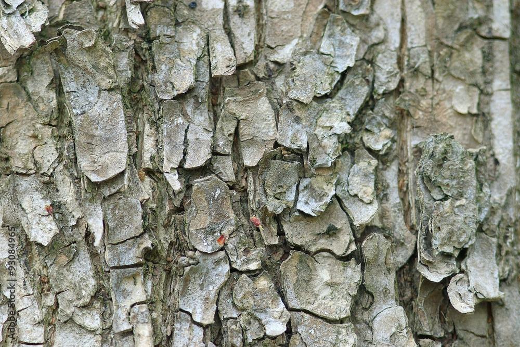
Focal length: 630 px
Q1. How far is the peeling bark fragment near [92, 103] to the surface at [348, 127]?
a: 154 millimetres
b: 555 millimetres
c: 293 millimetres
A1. a

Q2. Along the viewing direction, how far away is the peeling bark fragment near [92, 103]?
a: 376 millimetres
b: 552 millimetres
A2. a

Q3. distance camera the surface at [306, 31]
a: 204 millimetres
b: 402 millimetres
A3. b

